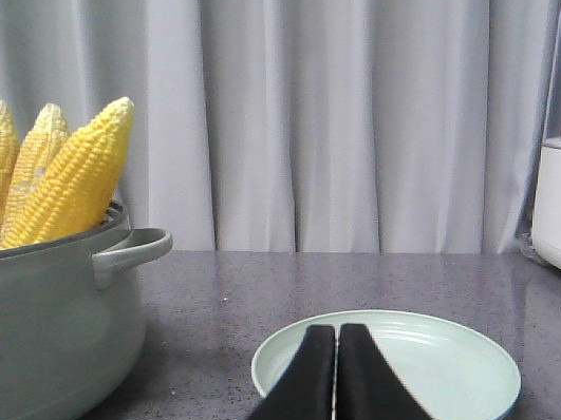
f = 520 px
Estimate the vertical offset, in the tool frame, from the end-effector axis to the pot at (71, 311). down: 3.6 inches
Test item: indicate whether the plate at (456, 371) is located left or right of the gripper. right
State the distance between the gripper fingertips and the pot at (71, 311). roughly 10.5 inches
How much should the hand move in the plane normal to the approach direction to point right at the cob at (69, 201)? left: 6.9 inches, down: 1.4 inches
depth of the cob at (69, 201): roughly 13.7 inches
